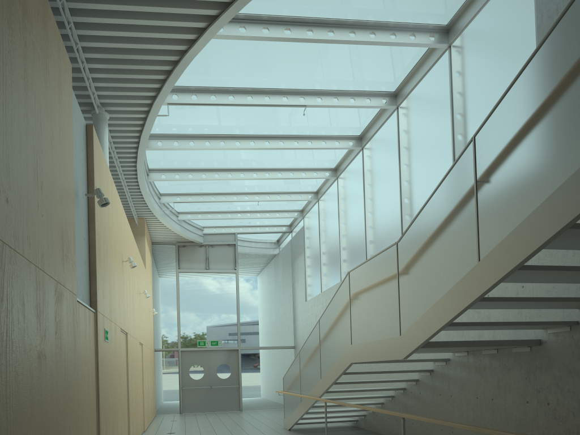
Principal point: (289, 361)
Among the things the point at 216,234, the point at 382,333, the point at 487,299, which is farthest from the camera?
the point at 216,234

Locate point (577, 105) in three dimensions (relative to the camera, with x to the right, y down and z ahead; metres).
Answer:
(1.65, -1.47, 2.77)

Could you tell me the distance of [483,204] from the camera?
364cm

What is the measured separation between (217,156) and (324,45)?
4.09 metres

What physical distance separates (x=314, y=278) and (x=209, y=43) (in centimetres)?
797

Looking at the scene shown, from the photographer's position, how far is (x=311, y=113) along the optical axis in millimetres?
8917

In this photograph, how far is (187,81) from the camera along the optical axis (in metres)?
7.50

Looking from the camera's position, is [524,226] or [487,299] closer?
[524,226]

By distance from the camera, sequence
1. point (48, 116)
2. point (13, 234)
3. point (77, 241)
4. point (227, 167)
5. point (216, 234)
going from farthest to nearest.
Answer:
point (216, 234)
point (227, 167)
point (77, 241)
point (48, 116)
point (13, 234)

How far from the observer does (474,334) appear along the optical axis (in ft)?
21.0

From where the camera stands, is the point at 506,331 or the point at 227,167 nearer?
the point at 506,331

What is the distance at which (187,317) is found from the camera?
1601 centimetres

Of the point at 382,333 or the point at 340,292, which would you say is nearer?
the point at 382,333

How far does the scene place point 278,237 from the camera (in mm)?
16741

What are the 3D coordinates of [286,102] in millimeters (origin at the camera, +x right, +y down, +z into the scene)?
(-62, -4351, 8092)

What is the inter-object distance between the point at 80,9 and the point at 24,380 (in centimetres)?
464

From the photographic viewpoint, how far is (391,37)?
6885mm

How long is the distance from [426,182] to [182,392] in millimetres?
10821

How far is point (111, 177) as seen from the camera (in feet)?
21.8

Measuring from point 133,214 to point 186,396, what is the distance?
249 inches

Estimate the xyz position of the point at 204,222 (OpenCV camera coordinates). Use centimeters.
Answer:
(-278, -452, 1567)

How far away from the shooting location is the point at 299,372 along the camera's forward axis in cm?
957

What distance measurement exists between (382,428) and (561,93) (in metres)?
7.24
